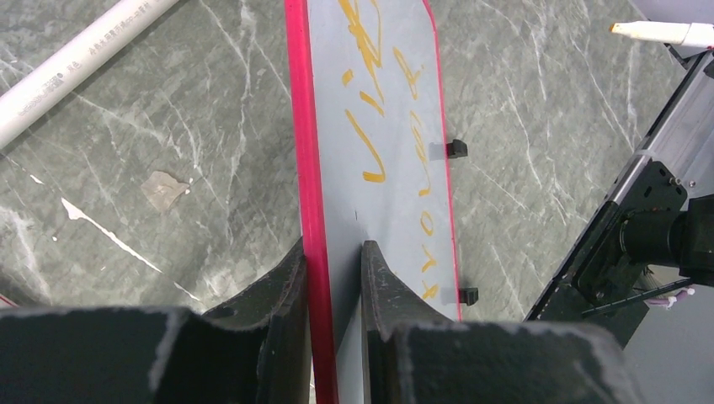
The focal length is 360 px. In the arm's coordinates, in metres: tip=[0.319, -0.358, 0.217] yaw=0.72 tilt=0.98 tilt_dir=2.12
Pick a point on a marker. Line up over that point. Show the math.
Marker: at (692, 35)
Where the gripper would land: (341, 246)
Offset right in the picture ≈ 0.154 m
Offset up in the picture ≈ 0.097 m
Picture right, in the arm's axes = (cos(yaw), sin(yaw)) = (cos(0.72), sin(0.72)) = (0.752, 0.659)
Picture up, in the arm's axes = (-sin(yaw), cos(yaw)) = (-0.659, 0.752)
Move = offset right × picture right + offset up × picture up = 0.154 × (0.752, 0.659) + 0.097 × (-0.659, 0.752) = (0.052, 0.174) m
Goal = tip + move = (0.319, -0.358) + (0.052, 0.174) = (0.371, -0.184) m
Length of the move = √(0.052² + 0.174²) = 0.182 m
Lined up already (within 0.02 m)? 0.182 ≥ 0.02, so no
